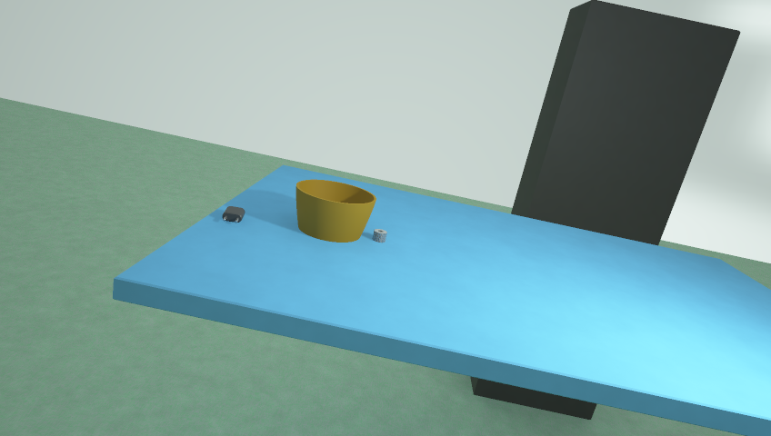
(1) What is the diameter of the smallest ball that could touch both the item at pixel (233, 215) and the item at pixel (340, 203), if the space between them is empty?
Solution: about 8.8 centimetres
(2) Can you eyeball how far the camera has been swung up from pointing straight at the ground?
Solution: about 74°
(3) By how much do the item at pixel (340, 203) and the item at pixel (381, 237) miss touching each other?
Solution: about 1.7 centimetres
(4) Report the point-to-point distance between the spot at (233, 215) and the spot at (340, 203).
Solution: about 18.1 centimetres
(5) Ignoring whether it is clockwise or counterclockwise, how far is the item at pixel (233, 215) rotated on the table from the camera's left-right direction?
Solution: about 83°
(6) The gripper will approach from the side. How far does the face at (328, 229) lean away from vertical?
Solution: about 13°
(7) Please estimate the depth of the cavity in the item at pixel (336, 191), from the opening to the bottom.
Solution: about 7.0 centimetres
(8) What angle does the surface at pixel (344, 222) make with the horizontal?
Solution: about 78°
